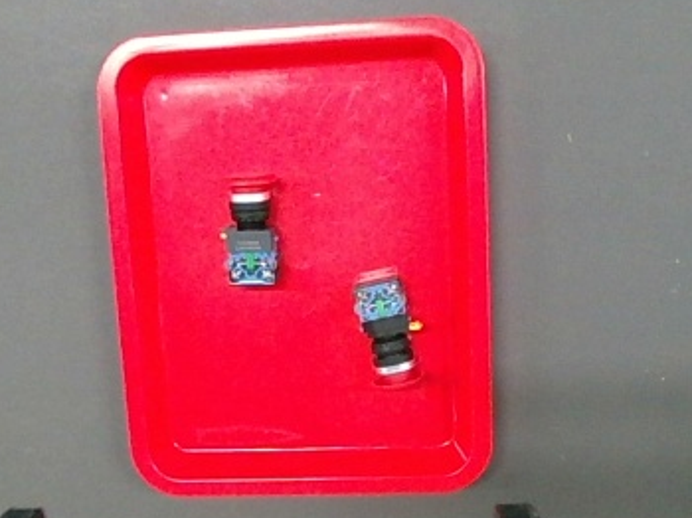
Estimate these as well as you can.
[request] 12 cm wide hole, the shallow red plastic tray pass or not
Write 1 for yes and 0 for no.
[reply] 0
